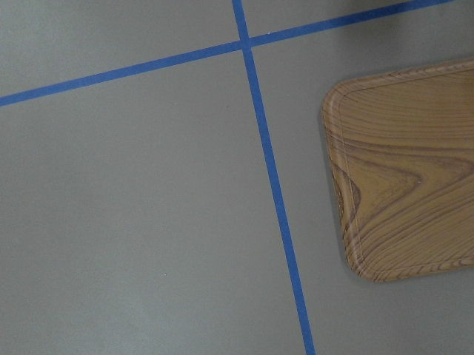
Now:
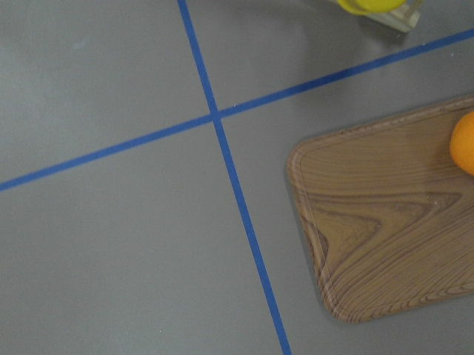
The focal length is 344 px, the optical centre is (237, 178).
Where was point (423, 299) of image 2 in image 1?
[456, 264]
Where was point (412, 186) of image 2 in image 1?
[461, 140]
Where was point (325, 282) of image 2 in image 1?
[352, 237]
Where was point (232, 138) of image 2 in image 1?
[263, 71]
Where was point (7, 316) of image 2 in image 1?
out of view
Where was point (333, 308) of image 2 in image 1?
[358, 265]
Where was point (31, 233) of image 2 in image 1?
[26, 161]
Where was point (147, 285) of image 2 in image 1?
[154, 227]
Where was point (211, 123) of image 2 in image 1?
[240, 51]
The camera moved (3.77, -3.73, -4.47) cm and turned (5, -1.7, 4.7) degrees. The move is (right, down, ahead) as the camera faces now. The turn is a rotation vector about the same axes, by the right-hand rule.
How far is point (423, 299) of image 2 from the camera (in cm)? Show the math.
Same point in image 1: (456, 264)
Lens distortion: small
Corrected for the turn = (456, 264) rotated by (-5, 1.7, -4.7) degrees = (484, 279)
Disparity in x = 484 - 423 = 61 px
Pixels from centre = 484 - 237 = 247 px
Depth = (focal length × move right - pixels from centre × move ahead) / disparity = (344 × 3.77 - 247 × (-4.47)) / 61 = (1296.88 - (-1104.09)) / 61 = 2400.97 / 61 = 39.4 cm
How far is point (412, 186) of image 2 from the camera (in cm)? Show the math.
Same point in image 1: (461, 140)
Lens distortion: small
Corrected for the turn = (461, 140) rotated by (-5, 1.7, -4.7) degrees = (471, 151)
Disparity in x = 471 - 412 = 59 px
Pixels from centre = 471 - 237 = 234 px
Depth = (focal length × move right - pixels from centre × move ahead) / disparity = (344 × 3.77 - 234 × (-4.47)) / 59 = (1296.88 - (-1045.98)) / 59 = 2342.86 / 59 = 39.7 cm
